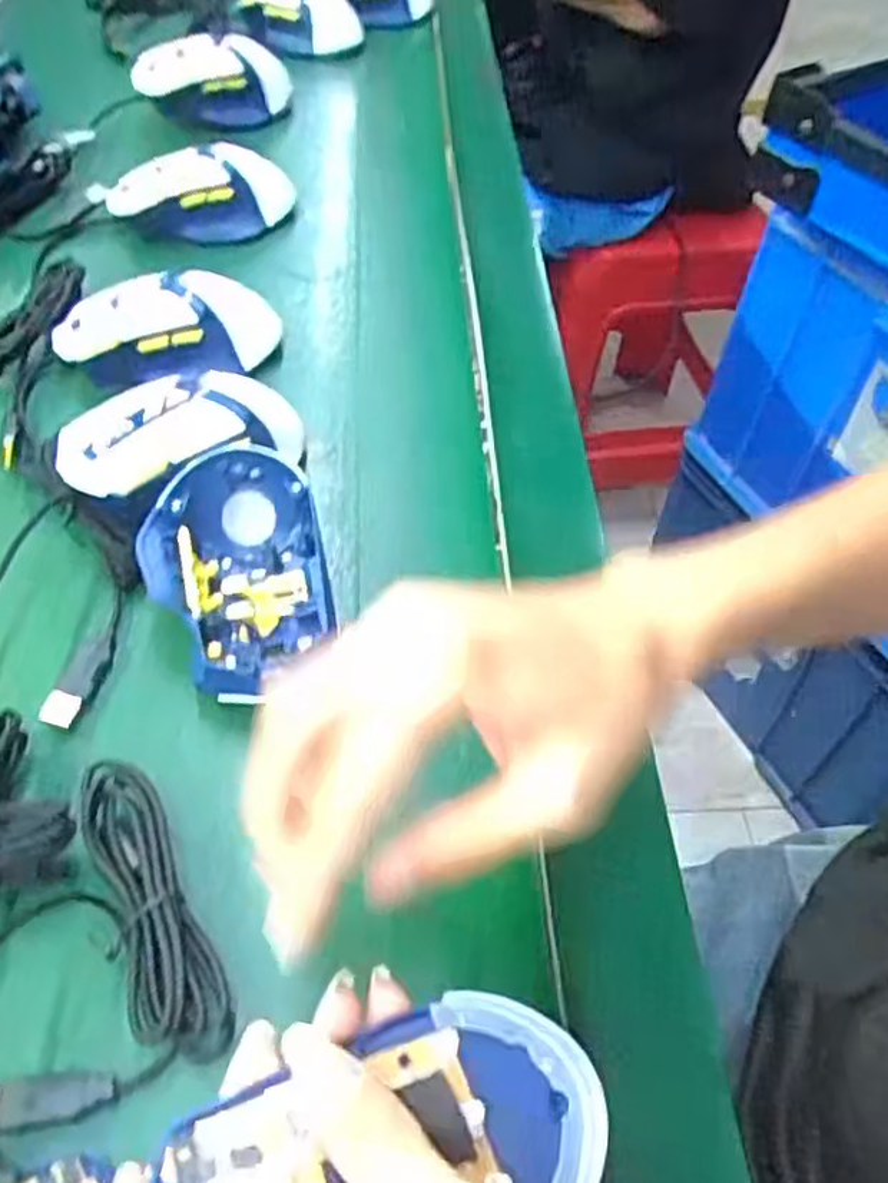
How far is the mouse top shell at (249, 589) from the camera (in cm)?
38.7
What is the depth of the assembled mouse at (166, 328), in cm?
49.5
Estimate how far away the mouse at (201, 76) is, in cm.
69.4
